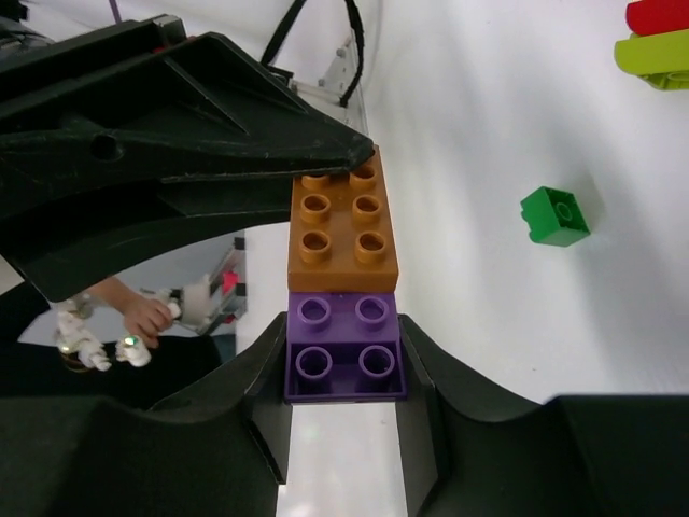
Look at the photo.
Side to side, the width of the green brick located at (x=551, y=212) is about 33 mm.
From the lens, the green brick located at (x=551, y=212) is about 257 mm away.
